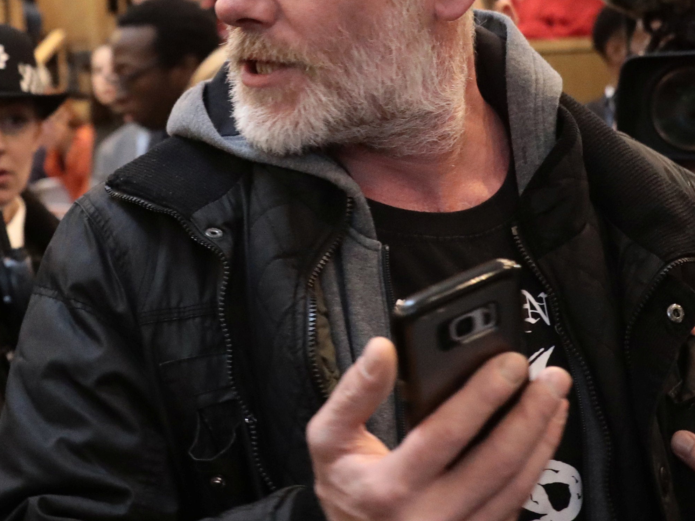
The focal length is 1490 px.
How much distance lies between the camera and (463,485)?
1205 millimetres

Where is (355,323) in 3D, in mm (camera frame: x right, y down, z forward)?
(8, 63, 1511)

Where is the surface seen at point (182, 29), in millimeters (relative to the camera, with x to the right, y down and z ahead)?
(-463, -648, 4127)

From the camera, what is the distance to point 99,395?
4.73 ft

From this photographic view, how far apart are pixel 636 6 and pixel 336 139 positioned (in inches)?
47.8

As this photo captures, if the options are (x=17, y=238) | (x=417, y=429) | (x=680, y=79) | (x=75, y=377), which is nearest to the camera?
(x=417, y=429)

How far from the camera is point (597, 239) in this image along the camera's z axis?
5.40 ft

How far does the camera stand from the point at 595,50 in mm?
4661

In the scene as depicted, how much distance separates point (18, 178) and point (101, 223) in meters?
1.94

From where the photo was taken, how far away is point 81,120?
6718 mm

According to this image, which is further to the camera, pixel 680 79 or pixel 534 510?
pixel 680 79

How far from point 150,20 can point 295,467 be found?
113 inches

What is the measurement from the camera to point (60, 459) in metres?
1.42

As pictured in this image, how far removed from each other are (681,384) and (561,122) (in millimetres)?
333

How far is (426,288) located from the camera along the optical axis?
1.36 meters

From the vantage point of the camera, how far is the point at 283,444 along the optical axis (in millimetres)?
1474

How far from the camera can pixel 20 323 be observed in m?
2.31

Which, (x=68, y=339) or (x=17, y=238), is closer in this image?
(x=68, y=339)

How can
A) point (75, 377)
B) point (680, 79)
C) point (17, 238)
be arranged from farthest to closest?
point (17, 238) → point (680, 79) → point (75, 377)

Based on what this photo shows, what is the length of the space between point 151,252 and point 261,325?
0.44ft

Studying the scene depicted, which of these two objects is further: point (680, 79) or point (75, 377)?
point (680, 79)

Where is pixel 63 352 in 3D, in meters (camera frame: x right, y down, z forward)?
(-0.28, 0.09, 1.46)

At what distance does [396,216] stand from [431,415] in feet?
1.55
